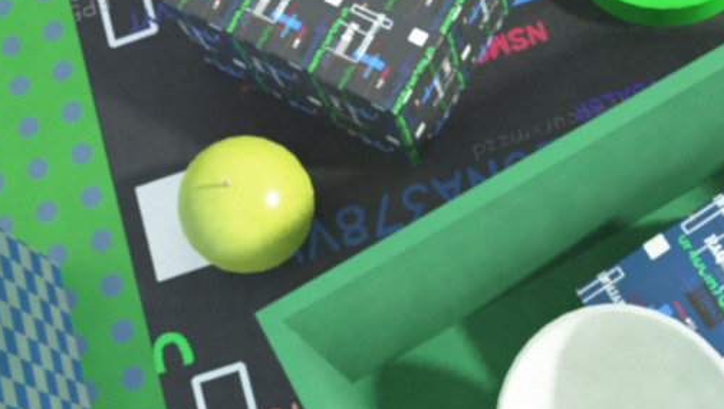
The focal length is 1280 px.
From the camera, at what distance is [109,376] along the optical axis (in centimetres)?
142.9

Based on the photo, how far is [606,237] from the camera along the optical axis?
697 millimetres

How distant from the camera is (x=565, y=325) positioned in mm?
603

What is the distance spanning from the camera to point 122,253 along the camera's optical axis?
1.47 meters

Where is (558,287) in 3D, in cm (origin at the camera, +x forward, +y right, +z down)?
(69.6, 10.7, 4.5)

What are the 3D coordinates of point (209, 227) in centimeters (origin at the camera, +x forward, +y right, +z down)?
(67.8, -8.1, 1.2)

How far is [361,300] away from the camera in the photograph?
0.57 m

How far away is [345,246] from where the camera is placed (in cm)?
72.8

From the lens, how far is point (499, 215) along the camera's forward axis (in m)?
0.57

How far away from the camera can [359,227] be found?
2.393ft

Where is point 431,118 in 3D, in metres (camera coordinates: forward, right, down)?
(0.714, 0.039, -0.048)

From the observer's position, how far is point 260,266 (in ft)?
2.28
